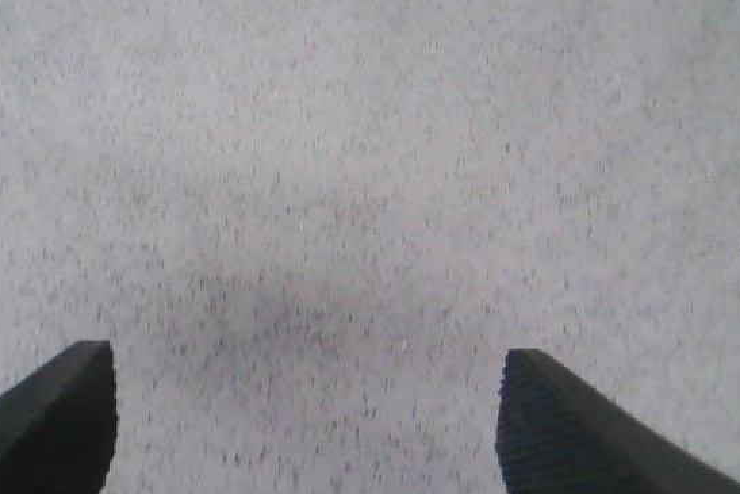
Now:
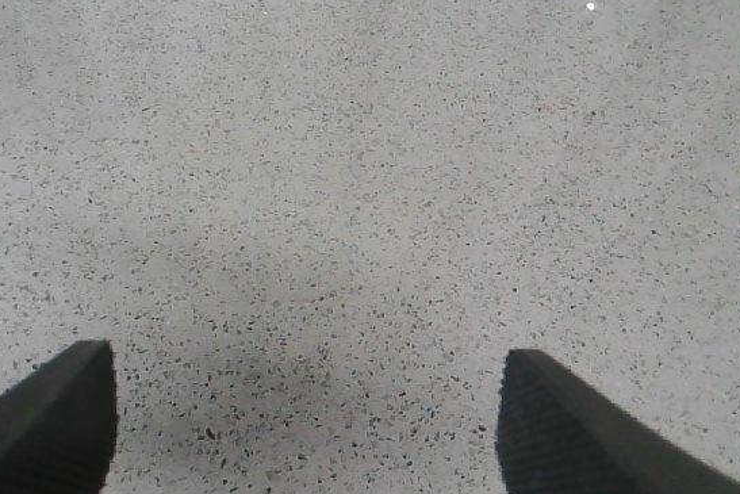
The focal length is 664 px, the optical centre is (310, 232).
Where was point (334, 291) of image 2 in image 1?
[347, 420]
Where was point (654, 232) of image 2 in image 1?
[678, 345]
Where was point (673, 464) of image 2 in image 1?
on the gripper
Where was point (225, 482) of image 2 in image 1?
out of view
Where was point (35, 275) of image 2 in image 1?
hidden
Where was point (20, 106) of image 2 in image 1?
[28, 209]
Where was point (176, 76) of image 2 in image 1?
[185, 170]
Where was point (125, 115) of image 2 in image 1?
[133, 217]
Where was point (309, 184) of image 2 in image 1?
[321, 294]
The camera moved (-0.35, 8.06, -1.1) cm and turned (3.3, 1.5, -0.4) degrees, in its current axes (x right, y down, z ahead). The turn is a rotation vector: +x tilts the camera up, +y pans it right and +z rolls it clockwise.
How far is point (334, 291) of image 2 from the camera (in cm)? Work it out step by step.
Match in image 1: (347, 420)
Lens distortion: small
With the camera's turn undone = (347, 420) rotated by (-3.3, -1.5, 0.4) degrees = (329, 462)
Parallax in y = 462 - 291 = 171 px
Pixels from centre = 462 - 232 = 230 px
Depth = (focal length · move down - pixels from centre · move ahead) / parallax = (664 · 8.06 - 230 · (-1.1)) / 171 = (5351.84 - (-253)) / 171 = 5604.84 / 171 = 32.8 cm
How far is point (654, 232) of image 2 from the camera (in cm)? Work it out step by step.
Match in image 1: (678, 345)
Lens distortion: small
With the camera's turn undone = (678, 345) rotated by (-3.3, -1.5, 0.4) degrees = (659, 385)
Parallax in y = 385 - 232 = 153 px
Pixels from centre = 385 - 232 = 153 px
Depth = (focal length · move down - pixels from centre · move ahead) / parallax = (664 · 8.06 - 153 · (-1.1)) / 153 = (5351.84 - (-168.3)) / 153 = 5520.14 / 153 = 36.1 cm
